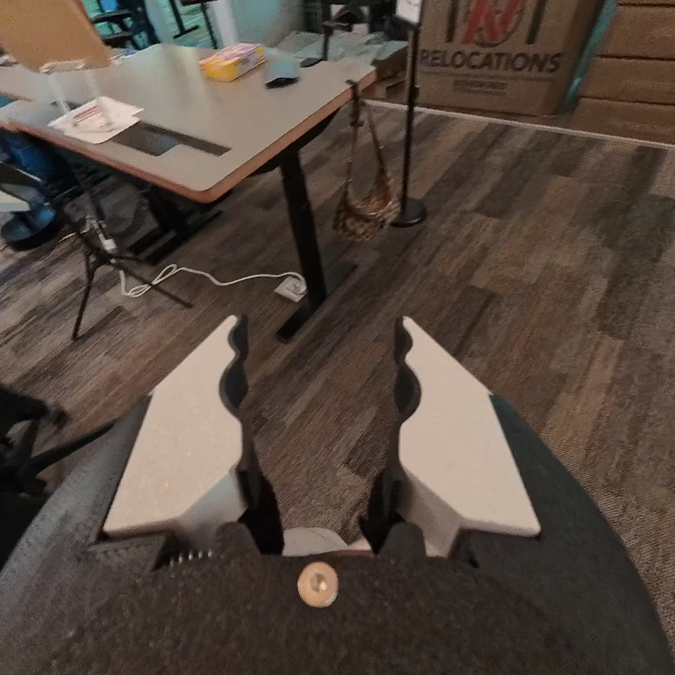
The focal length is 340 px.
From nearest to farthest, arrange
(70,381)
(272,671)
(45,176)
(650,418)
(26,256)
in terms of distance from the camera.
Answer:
1. (272,671)
2. (650,418)
3. (70,381)
4. (26,256)
5. (45,176)

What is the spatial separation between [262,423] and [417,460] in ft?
4.233

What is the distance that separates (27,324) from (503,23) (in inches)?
127.46

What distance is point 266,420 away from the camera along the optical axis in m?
1.292

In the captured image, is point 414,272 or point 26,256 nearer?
point 414,272

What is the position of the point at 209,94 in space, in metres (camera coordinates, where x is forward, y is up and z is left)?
(1.154, 0.809, 0.434)

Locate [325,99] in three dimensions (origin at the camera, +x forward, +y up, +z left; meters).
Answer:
(1.021, 0.691, 0.041)

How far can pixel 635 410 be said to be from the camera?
3.879 ft

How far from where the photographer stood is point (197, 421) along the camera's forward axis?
0.264 ft

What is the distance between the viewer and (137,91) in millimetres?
1264

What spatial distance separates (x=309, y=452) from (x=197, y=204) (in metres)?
0.887

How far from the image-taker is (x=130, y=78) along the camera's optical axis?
1369 millimetres

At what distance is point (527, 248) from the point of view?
1697 mm

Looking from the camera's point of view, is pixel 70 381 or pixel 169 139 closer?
pixel 169 139

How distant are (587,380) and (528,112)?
2.057m

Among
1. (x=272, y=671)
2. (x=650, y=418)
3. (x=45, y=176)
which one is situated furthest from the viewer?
(x=45, y=176)

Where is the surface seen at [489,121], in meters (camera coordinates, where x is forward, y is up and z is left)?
(2.456, 1.486, -1.043)

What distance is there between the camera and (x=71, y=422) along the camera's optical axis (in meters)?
1.366

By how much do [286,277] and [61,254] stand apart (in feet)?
5.033

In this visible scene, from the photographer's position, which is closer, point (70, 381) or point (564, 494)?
point (564, 494)

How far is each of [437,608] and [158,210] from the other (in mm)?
2391

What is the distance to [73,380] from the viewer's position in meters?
1.495

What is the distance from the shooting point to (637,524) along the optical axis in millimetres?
988
